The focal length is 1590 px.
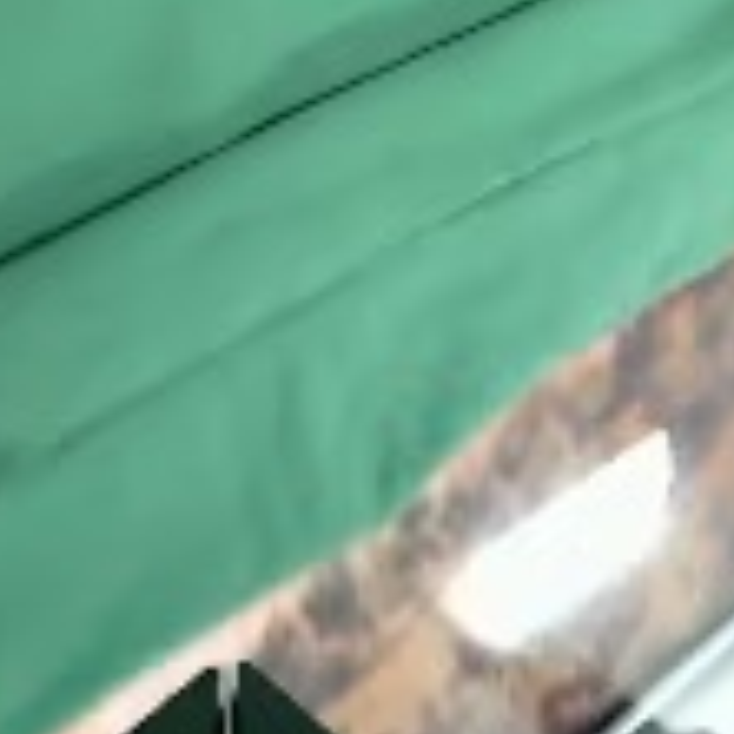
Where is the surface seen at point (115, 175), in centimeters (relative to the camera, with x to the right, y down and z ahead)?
(-5.4, -4.1, 33.9)

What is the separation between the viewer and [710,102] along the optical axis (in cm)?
53.0

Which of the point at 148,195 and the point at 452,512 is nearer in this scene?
the point at 148,195

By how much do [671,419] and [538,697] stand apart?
0.11 meters

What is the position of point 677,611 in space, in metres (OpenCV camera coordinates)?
(0.116, 0.092, 0.603)

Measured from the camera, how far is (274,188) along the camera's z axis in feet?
1.23

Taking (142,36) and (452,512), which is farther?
(452,512)

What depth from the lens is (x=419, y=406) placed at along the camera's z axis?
1.449 feet

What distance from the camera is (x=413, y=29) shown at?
16.03 inches

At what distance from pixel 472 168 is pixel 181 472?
0.12 metres

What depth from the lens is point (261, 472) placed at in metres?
0.40

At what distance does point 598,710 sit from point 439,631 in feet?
0.38

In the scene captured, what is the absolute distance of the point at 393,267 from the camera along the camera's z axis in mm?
420

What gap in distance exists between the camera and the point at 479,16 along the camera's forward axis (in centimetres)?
42.6

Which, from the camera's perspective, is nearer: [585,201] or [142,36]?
[142,36]

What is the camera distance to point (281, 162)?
376 mm

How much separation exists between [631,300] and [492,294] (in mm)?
78

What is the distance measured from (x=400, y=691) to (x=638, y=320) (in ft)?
0.51

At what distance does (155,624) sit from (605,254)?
0.20 metres

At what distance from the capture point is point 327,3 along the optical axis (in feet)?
1.25

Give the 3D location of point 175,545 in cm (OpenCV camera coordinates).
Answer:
(-4.6, 4.3, 37.6)
